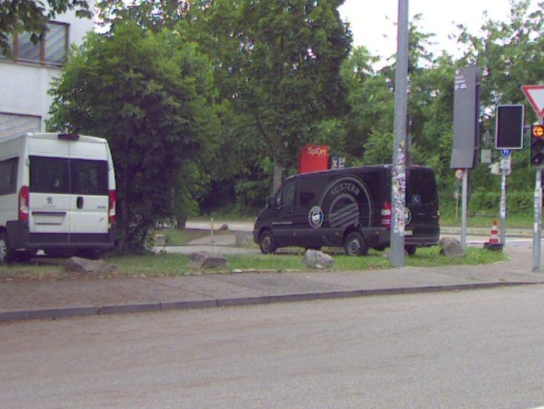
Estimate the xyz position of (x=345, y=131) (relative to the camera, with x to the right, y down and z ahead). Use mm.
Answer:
(5989, -5971, 66647)

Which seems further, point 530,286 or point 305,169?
point 305,169

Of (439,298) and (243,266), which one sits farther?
(243,266)

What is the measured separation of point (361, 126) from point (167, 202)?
48.1 meters

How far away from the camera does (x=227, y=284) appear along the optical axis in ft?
40.8

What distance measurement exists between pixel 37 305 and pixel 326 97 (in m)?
21.4

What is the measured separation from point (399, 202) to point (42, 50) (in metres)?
17.9

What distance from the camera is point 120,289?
11.5 metres

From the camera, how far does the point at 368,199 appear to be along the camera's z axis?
19.7 metres

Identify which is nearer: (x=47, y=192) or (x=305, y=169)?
(x=47, y=192)

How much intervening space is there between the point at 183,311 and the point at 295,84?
17564 mm

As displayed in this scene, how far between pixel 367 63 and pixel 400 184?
165ft

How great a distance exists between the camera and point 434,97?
54.9m

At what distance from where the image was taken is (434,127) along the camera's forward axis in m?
54.9

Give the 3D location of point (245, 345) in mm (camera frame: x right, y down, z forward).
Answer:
(-298, 1453, 8233)

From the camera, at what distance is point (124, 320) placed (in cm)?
950

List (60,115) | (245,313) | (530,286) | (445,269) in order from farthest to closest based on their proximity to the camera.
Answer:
(60,115) > (445,269) > (530,286) > (245,313)

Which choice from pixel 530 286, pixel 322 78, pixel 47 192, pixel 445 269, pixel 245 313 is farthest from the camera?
pixel 322 78

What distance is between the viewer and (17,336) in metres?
8.14

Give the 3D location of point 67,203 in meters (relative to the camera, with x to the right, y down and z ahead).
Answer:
(-3.91, -0.02, 14.14)

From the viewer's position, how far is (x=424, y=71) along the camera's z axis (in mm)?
53476

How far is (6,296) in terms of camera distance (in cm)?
1034

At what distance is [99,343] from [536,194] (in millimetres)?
43712
